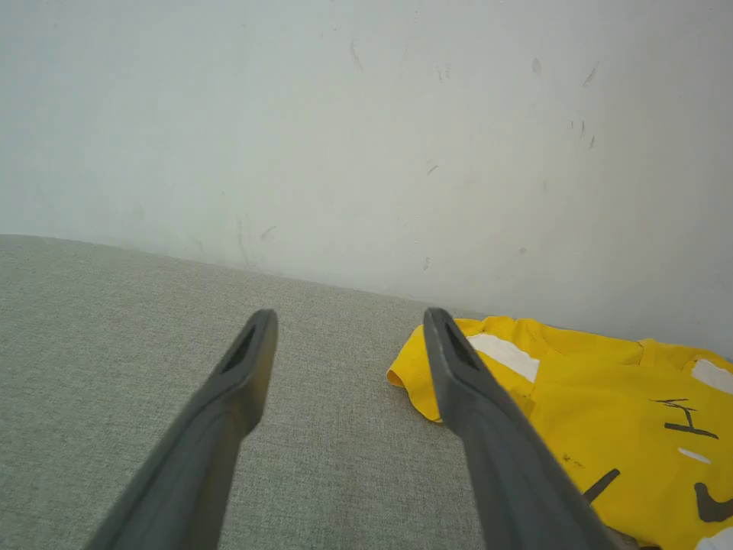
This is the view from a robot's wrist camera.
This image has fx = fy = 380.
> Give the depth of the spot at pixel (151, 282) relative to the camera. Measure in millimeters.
Approx. 336mm
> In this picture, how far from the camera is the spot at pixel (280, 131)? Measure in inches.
Approx. 17.6in
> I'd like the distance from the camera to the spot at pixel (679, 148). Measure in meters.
Approx. 0.441m
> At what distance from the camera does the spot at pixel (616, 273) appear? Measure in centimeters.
Approx. 52.4cm
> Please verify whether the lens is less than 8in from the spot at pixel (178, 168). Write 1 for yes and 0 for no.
0
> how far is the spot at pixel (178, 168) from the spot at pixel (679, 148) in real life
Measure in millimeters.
Approx. 618mm
